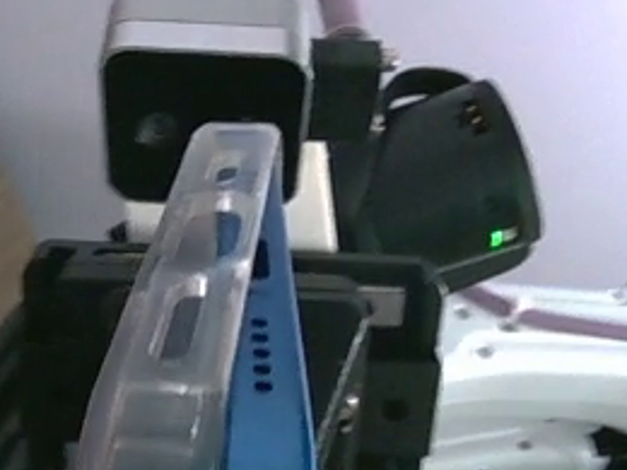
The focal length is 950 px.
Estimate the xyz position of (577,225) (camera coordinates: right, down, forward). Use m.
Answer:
(0.209, -0.008, 0.771)

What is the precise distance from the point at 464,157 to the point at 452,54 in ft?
1.475

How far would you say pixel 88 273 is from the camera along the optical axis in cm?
21.2

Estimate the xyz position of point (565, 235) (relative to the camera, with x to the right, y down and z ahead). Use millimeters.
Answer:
(200, -1, 773)

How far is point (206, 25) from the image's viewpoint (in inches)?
7.26

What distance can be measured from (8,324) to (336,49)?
1.635 ft

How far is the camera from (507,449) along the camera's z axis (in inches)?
18.78

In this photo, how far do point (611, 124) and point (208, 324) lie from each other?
2.308 ft

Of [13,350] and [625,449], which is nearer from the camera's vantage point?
[625,449]

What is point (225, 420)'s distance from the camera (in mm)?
80

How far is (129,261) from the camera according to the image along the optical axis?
0.710ft

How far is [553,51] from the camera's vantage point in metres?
0.723

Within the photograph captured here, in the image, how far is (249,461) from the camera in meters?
0.079

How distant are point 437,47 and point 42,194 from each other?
1.109 feet

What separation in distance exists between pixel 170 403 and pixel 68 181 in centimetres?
71.0

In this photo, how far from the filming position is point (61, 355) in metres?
0.229

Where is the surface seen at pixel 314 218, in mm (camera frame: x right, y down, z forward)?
(0, -4, 230)

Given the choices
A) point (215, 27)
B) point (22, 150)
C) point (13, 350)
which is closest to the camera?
point (215, 27)

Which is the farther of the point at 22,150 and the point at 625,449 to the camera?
the point at 22,150

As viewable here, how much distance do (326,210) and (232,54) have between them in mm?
63

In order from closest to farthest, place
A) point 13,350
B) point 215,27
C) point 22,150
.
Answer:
1. point 215,27
2. point 13,350
3. point 22,150

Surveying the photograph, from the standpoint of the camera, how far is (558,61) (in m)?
0.726

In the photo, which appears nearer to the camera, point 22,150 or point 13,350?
point 13,350
